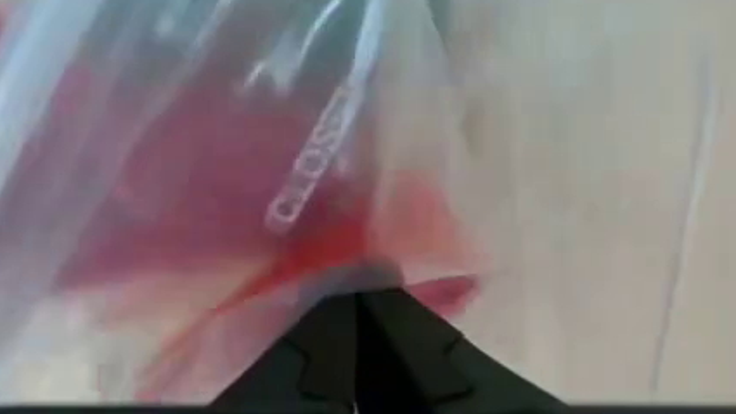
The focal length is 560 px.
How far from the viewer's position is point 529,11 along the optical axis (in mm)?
171

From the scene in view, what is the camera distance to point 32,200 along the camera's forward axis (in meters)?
0.16

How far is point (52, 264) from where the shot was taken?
6.34 inches

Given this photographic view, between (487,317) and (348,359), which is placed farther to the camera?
(487,317)

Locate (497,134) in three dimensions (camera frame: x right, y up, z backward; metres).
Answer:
(0.039, 0.022, -0.176)

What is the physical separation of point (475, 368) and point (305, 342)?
2.1 centimetres

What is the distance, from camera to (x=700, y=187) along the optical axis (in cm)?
16.6

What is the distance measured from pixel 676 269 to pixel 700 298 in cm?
1.0

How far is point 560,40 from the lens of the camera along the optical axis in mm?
170

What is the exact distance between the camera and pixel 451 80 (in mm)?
157

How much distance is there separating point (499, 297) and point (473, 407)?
119mm

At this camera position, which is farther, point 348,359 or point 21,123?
point 21,123

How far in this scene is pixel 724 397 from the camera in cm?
16.8

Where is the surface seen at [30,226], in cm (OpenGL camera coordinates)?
(-10.5, -0.6, -16.1)

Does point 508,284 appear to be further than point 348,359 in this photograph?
Yes

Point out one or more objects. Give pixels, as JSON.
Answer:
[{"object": "red bandage", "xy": [194, 189]}, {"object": "crinkled clear wrapper", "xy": [335, 153]}]

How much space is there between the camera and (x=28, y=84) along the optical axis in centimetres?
16.0
